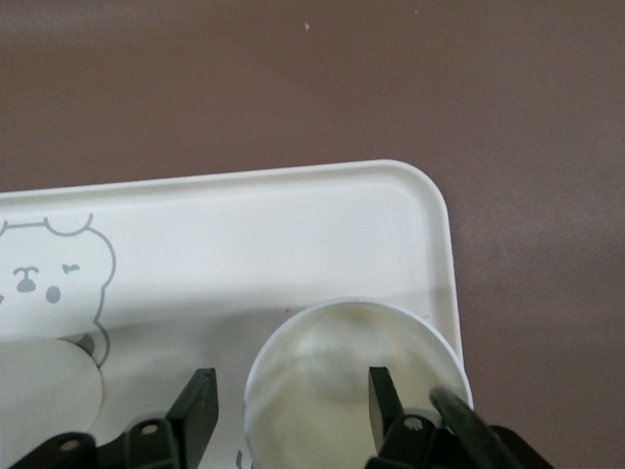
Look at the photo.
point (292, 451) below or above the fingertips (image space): below
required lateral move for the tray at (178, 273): left
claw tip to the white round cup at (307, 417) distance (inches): 1.5
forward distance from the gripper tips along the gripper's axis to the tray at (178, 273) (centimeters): 6.3
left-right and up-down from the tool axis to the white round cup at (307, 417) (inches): right by 0.2; down by 1.2
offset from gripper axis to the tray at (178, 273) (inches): left by 2.6; up by 1.3
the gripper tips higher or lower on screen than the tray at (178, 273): lower
